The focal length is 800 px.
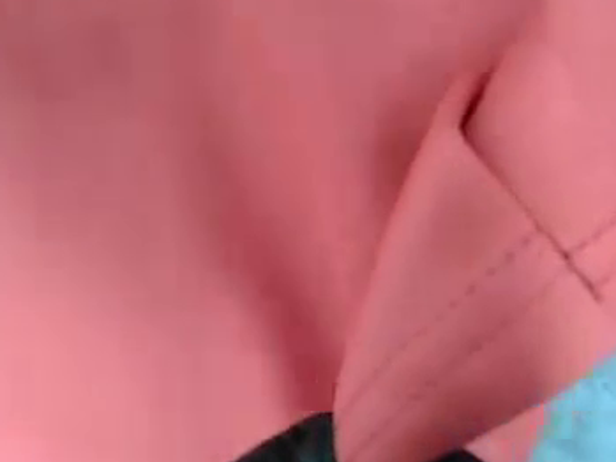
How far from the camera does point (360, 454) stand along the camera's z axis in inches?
4.58

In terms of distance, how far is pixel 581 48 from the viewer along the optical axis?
10.8 centimetres

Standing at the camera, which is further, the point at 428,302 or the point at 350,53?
the point at 350,53

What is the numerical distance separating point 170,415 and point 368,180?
0.06 metres

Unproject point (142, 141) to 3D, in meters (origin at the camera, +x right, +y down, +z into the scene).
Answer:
(-0.029, -0.015, 0.145)

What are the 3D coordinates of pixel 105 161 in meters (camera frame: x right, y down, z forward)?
(-0.035, -0.012, 0.146)

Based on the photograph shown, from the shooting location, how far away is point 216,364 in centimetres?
15.1

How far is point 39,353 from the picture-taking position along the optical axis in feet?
0.51

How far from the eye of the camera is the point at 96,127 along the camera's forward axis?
146 millimetres

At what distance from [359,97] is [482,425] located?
5.8cm

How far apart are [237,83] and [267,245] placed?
0.03 metres

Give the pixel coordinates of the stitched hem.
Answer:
[570, 254]

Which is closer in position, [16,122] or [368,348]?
[368,348]

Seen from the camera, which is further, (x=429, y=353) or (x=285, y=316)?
(x=285, y=316)

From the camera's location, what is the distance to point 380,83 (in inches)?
5.31

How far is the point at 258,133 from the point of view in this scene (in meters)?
0.14

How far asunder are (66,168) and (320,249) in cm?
4.7

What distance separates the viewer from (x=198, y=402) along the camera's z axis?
15.3 centimetres
